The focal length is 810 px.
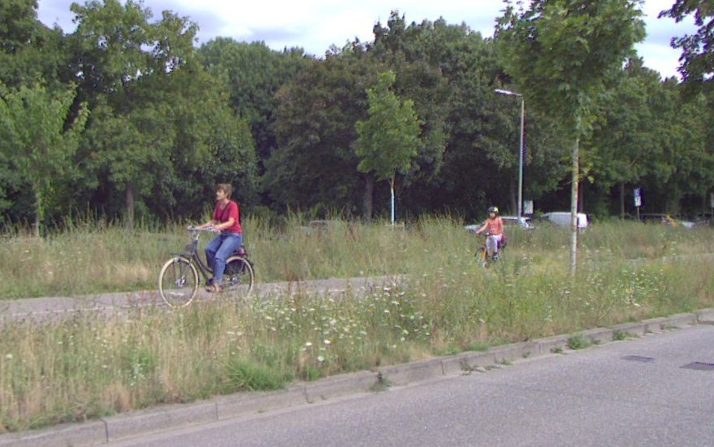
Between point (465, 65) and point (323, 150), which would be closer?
point (323, 150)

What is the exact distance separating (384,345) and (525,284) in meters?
4.93

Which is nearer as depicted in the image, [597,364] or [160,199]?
[597,364]

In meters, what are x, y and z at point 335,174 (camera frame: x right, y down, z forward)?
(-1.38, -2.83, 49.14)

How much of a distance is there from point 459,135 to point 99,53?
26641 mm

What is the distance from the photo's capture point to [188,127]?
98.1 ft

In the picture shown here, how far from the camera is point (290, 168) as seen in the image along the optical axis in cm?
5349

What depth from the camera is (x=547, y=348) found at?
10.0 meters

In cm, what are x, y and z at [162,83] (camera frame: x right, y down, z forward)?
(-775, -538, 3159)

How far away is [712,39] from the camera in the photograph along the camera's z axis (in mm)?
25676

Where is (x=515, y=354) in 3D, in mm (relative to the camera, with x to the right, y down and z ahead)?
(1699, 1391, 9456)

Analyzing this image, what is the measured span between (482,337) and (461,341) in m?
0.57

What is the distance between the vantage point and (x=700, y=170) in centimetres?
7652

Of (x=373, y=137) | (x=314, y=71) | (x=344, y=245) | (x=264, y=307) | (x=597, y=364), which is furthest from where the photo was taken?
(x=314, y=71)

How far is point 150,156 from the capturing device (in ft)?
92.6

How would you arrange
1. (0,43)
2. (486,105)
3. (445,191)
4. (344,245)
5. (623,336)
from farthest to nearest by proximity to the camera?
(445,191)
(486,105)
(0,43)
(344,245)
(623,336)

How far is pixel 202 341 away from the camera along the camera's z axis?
289 inches

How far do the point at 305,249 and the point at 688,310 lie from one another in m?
7.37

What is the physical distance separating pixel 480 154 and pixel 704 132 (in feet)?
97.4

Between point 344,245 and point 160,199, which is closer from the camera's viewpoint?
point 344,245

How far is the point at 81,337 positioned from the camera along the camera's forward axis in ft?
21.5

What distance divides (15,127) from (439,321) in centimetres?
1082

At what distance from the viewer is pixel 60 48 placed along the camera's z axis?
28531 mm
